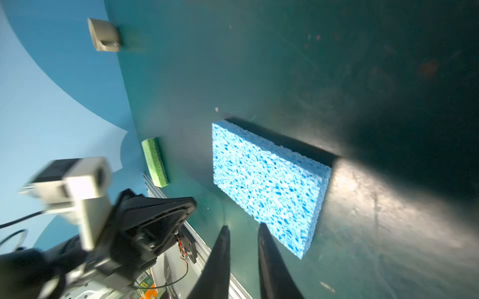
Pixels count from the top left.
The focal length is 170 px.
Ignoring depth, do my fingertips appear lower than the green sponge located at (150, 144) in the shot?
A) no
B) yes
B
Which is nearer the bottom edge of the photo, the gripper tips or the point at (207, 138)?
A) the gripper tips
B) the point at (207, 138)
A
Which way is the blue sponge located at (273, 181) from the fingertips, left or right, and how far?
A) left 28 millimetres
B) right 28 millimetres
B
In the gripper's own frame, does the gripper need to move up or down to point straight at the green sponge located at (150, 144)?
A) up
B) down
B
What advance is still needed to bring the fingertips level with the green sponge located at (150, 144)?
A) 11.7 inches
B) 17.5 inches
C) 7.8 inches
A
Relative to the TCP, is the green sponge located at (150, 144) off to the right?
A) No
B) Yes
A
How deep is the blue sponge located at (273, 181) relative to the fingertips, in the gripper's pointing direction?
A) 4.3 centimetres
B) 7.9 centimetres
A
